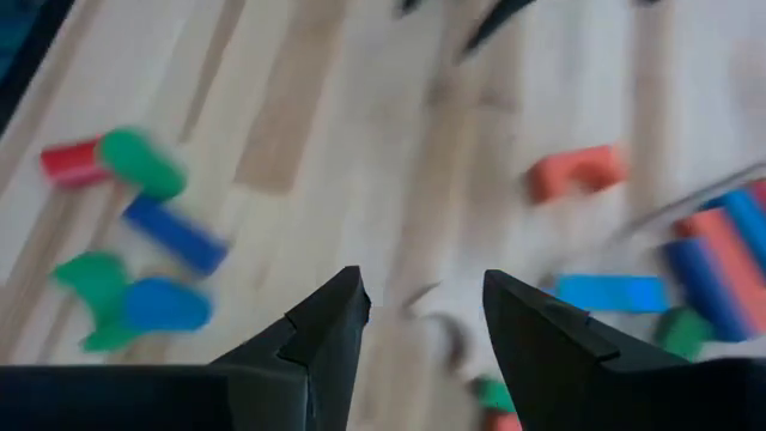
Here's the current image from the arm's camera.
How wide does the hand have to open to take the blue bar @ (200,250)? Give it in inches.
0.9 inches
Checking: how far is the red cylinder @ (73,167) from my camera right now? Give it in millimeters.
270 millimeters
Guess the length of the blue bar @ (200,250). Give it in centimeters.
7.8 centimeters
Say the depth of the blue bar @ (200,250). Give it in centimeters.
27.2 centimeters
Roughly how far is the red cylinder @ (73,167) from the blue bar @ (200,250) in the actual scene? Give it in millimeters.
106 millimeters
